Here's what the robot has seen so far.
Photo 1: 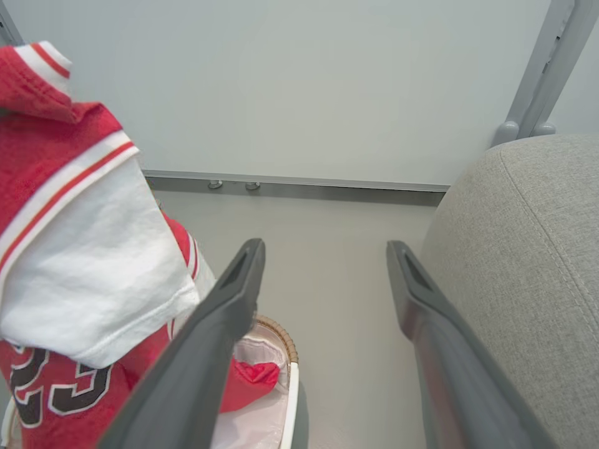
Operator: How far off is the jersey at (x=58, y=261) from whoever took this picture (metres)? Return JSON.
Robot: {"result_m": 0.165}
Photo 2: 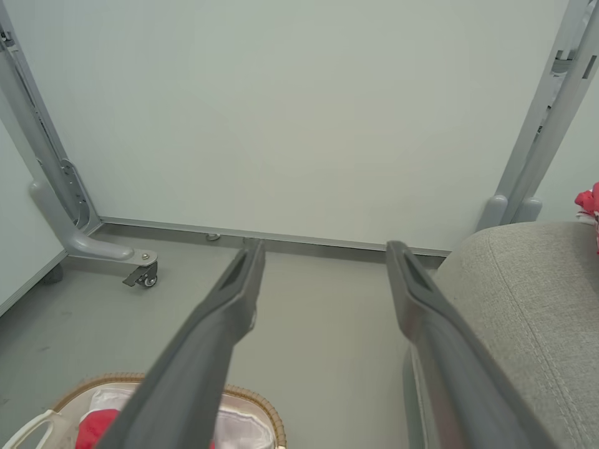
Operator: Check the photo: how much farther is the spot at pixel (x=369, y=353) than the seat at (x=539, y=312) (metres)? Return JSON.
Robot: {"result_m": 0.323}
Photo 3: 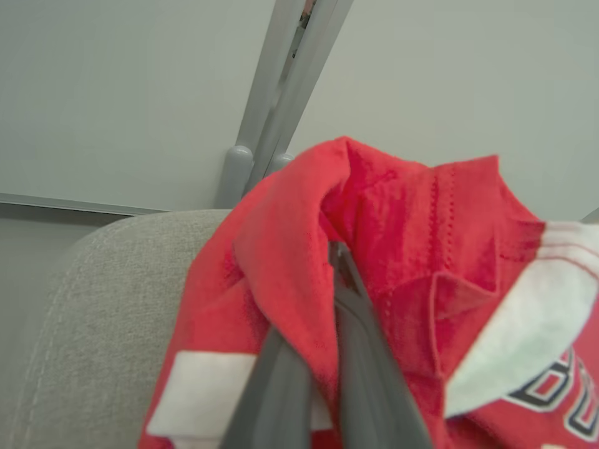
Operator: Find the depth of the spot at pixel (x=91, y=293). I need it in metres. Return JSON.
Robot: {"result_m": 0.159}
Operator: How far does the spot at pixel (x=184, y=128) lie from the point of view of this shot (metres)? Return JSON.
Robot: {"result_m": 0.419}
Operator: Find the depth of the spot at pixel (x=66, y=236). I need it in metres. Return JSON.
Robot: {"result_m": 0.513}
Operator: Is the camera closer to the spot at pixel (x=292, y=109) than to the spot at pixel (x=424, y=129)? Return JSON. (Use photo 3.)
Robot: {"result": true}
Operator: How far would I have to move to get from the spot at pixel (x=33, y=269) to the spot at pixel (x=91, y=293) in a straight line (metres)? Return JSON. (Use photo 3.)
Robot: {"result_m": 0.419}
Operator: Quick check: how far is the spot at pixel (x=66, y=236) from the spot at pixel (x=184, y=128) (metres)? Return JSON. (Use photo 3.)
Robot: {"result_m": 0.291}
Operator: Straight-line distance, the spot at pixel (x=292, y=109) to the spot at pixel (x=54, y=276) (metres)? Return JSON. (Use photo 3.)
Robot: {"result_m": 0.344}
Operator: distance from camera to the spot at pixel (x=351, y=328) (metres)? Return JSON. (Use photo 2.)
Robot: {"result_m": 0.622}
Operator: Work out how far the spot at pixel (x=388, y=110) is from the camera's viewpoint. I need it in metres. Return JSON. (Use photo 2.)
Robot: {"result_m": 0.541}
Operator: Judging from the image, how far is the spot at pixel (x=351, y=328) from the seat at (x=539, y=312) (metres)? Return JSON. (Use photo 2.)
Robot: {"result_m": 0.408}
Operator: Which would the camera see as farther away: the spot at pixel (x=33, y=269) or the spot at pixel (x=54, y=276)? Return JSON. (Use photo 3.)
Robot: {"result": "spot at pixel (x=33, y=269)"}
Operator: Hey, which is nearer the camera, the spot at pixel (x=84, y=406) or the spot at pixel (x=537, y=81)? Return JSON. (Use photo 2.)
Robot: {"result": "spot at pixel (x=84, y=406)"}
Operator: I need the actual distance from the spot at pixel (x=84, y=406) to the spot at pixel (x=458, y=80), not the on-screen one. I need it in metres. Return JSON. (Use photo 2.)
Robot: {"result_m": 0.726}
